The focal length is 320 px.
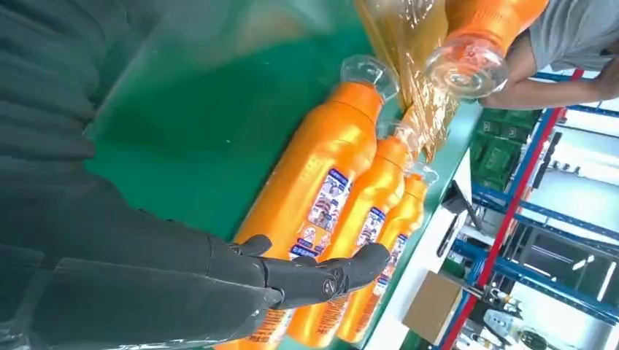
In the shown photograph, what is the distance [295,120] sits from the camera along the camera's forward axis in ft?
1.006

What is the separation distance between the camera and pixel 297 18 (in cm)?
26.0

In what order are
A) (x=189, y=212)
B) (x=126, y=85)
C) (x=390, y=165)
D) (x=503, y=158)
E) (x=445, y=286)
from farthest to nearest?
(x=503, y=158) → (x=445, y=286) → (x=390, y=165) → (x=189, y=212) → (x=126, y=85)

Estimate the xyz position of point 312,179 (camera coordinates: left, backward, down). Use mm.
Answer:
(-2, -263, 1)

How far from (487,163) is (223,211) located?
261.6cm

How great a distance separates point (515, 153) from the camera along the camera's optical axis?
2398 millimetres

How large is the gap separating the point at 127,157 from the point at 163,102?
41mm

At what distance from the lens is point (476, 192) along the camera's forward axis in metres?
2.366

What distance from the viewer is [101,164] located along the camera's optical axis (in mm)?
185

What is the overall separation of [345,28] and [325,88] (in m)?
0.062

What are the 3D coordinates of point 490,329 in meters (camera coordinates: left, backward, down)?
(-1.920, -3.325, 1.624)

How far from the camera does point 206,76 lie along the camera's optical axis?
0.708ft

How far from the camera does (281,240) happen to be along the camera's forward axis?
0.828 feet

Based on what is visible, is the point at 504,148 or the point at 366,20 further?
the point at 504,148

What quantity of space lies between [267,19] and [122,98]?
0.120 m

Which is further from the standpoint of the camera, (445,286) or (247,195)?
(445,286)

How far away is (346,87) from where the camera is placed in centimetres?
29.3

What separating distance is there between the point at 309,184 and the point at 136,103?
0.137m

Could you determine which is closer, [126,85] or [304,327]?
[126,85]

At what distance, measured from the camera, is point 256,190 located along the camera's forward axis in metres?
0.300

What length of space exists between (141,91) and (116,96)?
0.014m

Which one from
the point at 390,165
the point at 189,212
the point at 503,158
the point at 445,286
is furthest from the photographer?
the point at 503,158

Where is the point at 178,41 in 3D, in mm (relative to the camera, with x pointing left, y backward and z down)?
(81, -193, -84)
